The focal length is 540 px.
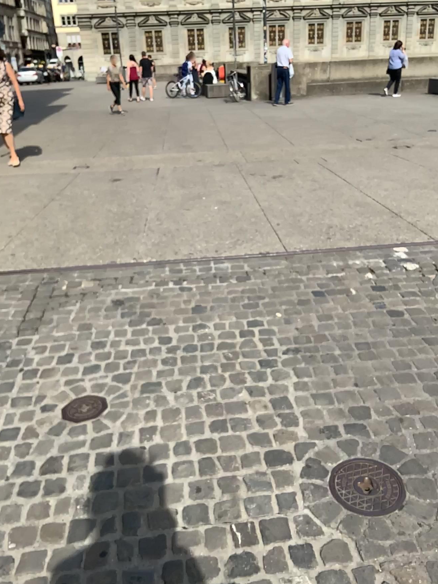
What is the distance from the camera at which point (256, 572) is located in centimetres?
164

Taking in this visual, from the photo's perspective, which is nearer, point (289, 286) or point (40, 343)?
point (40, 343)

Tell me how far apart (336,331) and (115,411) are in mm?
1225

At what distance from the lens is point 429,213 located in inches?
178

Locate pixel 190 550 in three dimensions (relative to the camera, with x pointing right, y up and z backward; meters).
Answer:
(-0.09, -0.81, -1.72)

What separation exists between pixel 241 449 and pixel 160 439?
33cm

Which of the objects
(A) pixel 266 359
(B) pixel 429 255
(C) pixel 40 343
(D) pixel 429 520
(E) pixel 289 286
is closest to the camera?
(D) pixel 429 520

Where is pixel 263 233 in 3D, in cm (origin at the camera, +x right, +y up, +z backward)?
(37, 48, -440)

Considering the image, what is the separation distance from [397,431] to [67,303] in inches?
81.5

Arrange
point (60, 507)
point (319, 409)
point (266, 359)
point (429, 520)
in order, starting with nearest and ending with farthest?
point (429, 520)
point (60, 507)
point (319, 409)
point (266, 359)

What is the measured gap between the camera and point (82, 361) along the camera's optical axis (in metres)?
2.73

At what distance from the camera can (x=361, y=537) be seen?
5.65 feet

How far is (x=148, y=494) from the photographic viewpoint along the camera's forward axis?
6.31 feet

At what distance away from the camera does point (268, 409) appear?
7.56 ft

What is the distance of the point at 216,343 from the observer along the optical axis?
2814 millimetres

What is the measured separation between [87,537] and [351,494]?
0.89 m

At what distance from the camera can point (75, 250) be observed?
4235mm

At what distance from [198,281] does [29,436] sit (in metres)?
1.59

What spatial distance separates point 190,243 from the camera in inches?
170

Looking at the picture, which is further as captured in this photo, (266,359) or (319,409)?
(266,359)

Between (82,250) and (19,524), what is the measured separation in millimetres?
2657

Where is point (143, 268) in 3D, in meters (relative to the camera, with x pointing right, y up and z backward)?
(-0.53, 0.16, -3.79)
